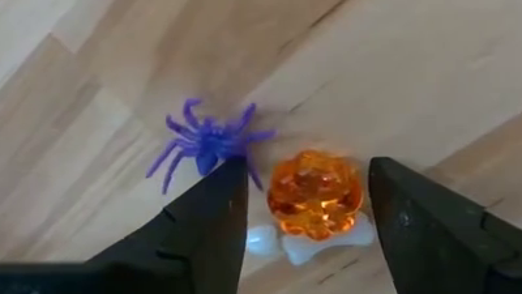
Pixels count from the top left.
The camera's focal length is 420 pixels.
[request] If the white bone located at (x=302, y=243) is nudged a bit to the left in the camera view, does the horizontal gap between it and the purple spider located at (x=202, y=143) shrink?
[reply] yes
[request] For a vector drawn from the purple spider located at (x=202, y=143) to the white bone located at (x=302, y=243) in image coordinates, does its horizontal component point right or left?
[reply] right
